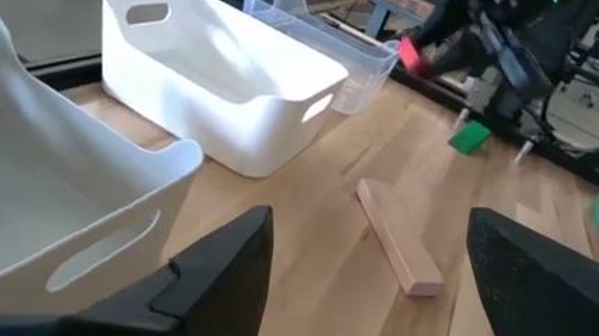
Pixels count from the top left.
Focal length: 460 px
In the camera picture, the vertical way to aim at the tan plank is down.
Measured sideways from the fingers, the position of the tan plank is 4 cm to the right.
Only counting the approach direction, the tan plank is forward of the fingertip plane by 22 cm.
